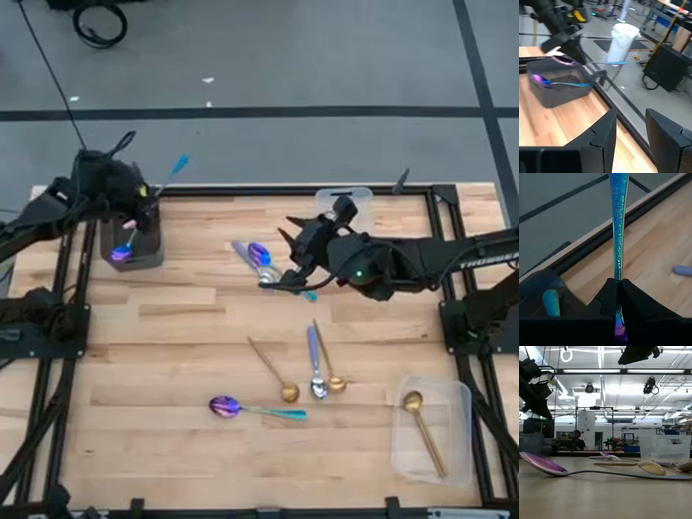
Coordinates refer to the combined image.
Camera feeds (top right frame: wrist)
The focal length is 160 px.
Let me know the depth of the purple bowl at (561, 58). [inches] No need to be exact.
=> About 17 inches.
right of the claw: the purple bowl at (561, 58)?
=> nope
